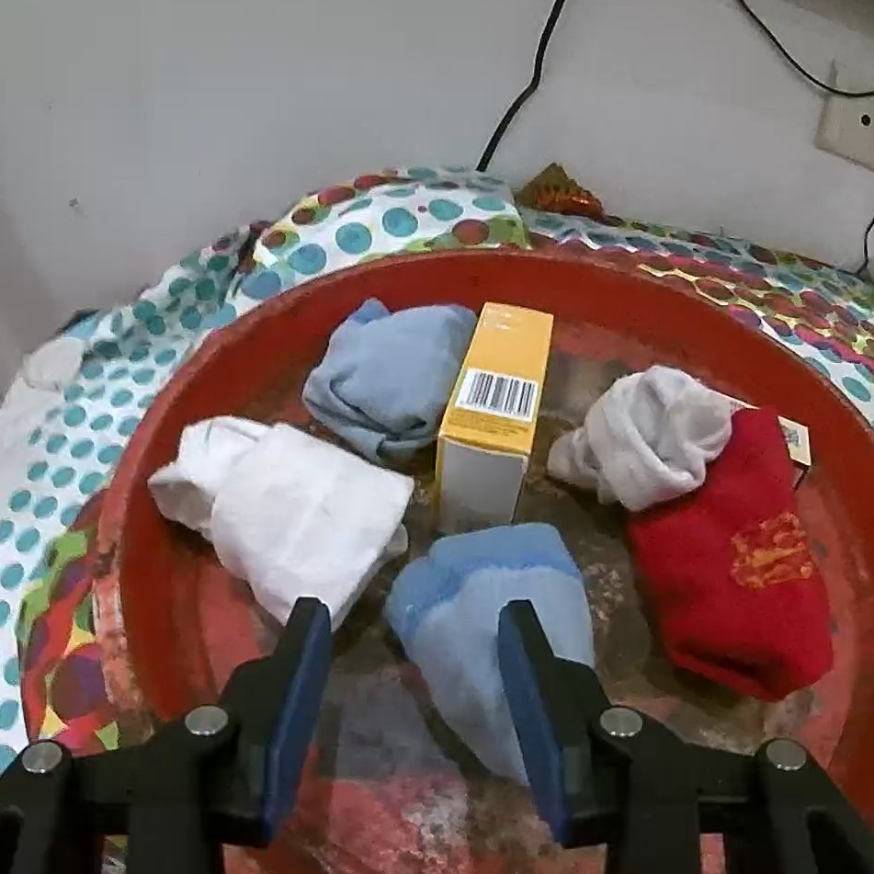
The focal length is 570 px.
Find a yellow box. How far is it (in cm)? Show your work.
Location: (490, 422)
Opposite edges: (445, 412), (535, 430)
Size in the image = √((535 − 445)² + (430 − 412)²) = 92 px
Actual size ≈ 2.9 cm
Depth = focal length × actual size ÷ size in the image = 570 × 2.9 ÷ 92 = 18.0 cm
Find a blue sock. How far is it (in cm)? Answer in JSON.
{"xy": [444, 605], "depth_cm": 15.4}
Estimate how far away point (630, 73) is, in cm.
34.7
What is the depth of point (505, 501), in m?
0.19
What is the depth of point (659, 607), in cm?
17.3
